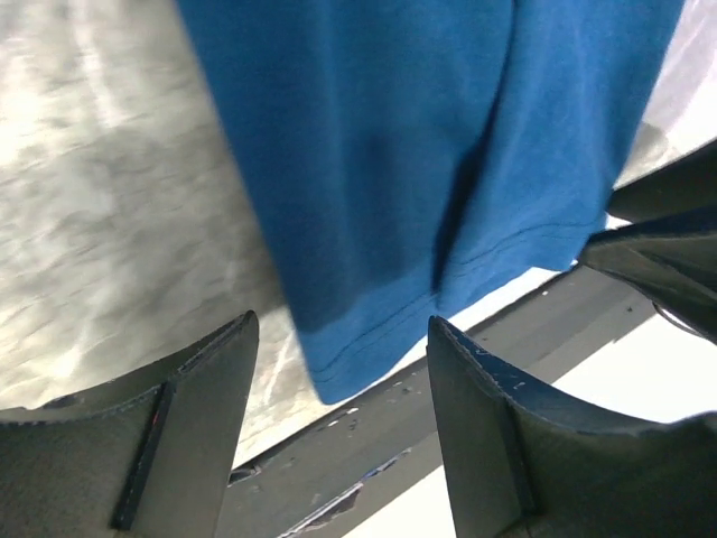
**Does the ray from the fingers go within 0.02m of the shirt near <426, 146>?**
No.

**Approach-axis distance from fingertips to the shirt near <426, 146>, please. A rough figure will do. Tell me briefly.**
0.04m or so.

